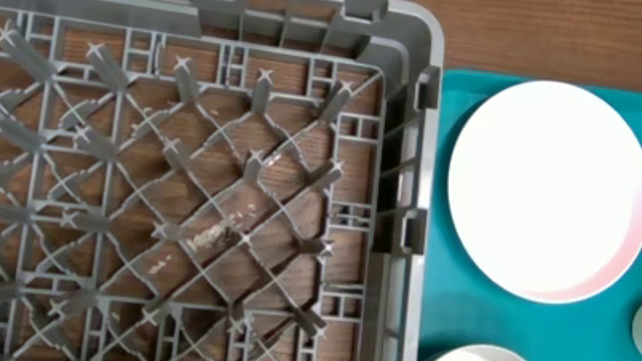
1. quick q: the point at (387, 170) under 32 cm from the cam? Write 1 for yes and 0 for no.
0
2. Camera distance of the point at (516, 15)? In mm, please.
Its depth is about 479 mm.
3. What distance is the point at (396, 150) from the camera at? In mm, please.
Depth: 380 mm.
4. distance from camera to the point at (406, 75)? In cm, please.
It's 38.6 cm away.
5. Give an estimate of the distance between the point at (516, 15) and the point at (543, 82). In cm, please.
approx 7.7 cm
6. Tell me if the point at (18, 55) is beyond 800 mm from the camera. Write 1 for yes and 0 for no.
0
